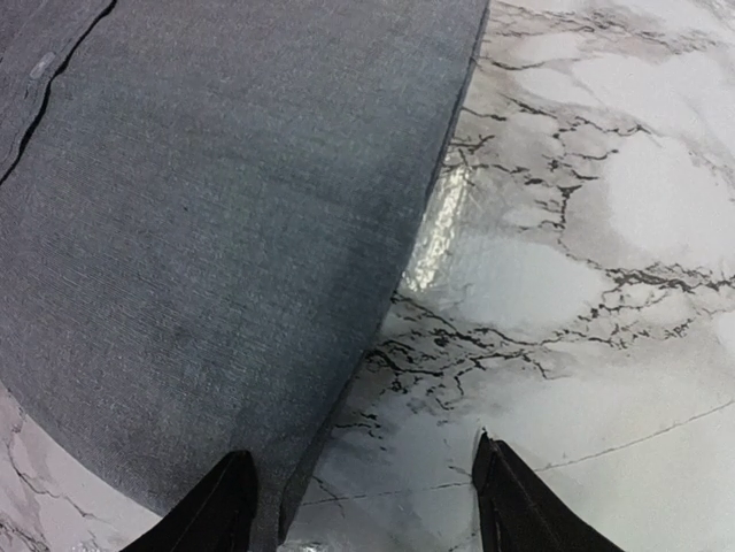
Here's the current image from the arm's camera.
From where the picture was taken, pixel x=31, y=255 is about 116mm away.
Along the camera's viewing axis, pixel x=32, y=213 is 119mm out.
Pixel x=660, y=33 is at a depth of 103mm.
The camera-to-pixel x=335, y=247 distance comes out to 104mm.
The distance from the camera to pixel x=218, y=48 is 115mm.
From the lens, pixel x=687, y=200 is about 96mm away.
